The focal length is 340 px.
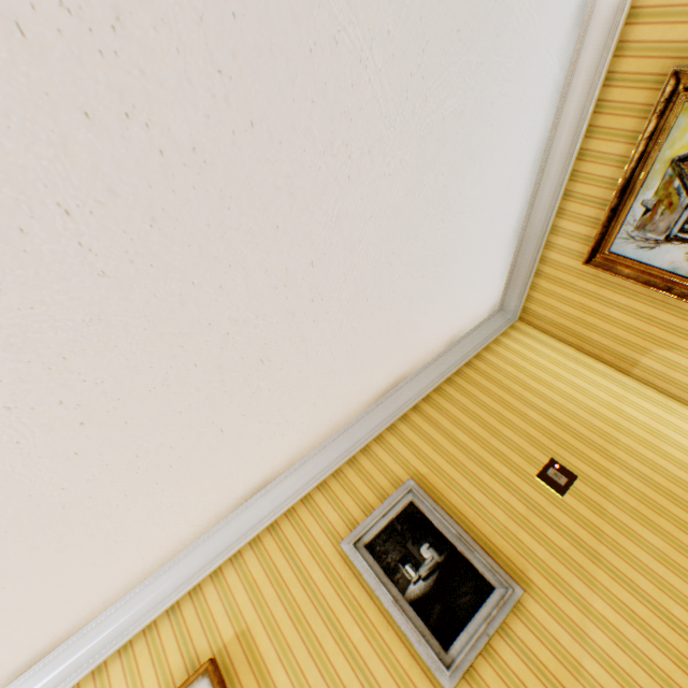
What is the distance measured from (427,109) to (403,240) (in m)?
0.73

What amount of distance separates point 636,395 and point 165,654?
4.27 metres

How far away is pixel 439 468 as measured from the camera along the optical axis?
2889 mm

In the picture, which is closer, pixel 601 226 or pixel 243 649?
pixel 243 649

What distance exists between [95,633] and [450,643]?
2.29 m

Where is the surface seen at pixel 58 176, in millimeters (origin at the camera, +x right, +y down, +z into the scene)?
(-889, -521, 1071)

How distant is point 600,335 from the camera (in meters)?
3.35

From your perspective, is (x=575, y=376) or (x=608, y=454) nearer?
(x=608, y=454)

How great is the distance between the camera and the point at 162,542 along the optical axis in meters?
2.35

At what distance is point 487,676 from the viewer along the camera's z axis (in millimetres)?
2006

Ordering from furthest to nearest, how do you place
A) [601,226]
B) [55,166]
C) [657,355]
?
1. [657,355]
2. [601,226]
3. [55,166]

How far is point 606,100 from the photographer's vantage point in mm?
2455

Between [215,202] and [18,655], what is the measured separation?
286cm

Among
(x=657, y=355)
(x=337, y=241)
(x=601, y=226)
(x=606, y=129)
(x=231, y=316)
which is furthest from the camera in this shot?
(x=657, y=355)

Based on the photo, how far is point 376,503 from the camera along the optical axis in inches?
108

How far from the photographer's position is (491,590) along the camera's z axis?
7.44 feet

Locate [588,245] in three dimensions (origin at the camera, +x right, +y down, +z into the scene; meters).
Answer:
(2.15, -0.87, 3.03)

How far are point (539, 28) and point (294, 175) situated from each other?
188 cm

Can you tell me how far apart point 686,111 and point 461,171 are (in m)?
1.41

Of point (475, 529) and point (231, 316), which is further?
point (475, 529)

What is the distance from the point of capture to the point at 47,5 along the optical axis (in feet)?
2.92

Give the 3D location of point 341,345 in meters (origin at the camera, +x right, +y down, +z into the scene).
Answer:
(-0.02, 0.01, 2.47)

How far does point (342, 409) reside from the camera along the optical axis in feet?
9.71
